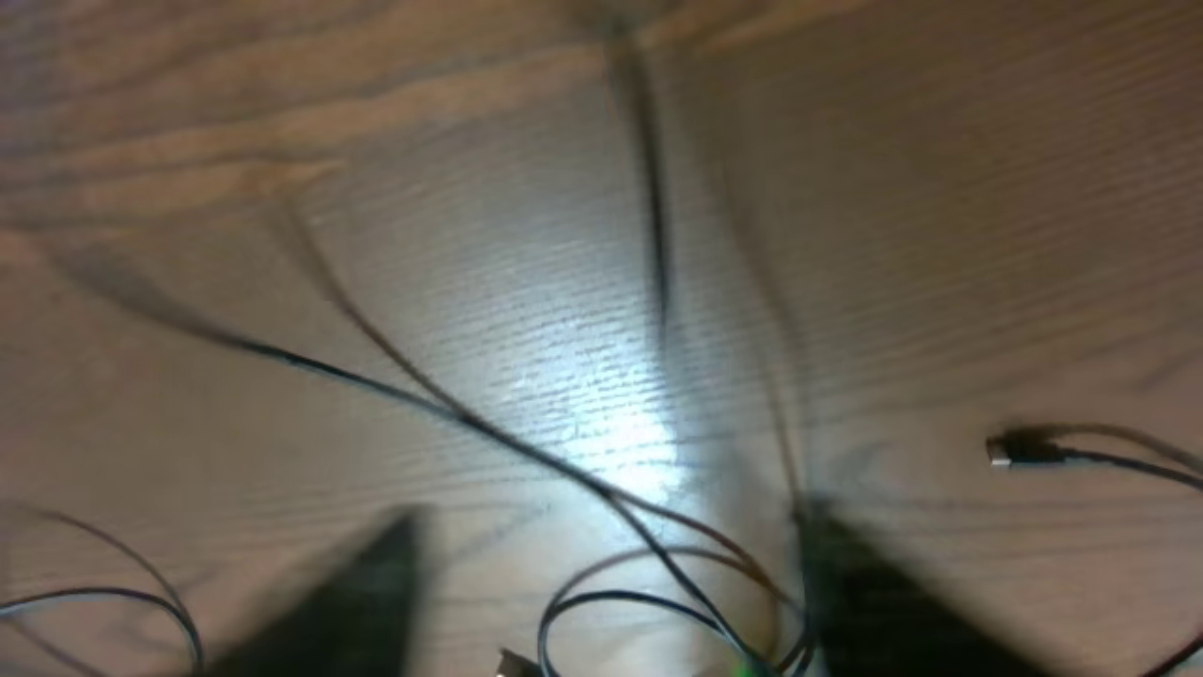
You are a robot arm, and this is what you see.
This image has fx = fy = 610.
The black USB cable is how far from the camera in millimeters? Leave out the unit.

269

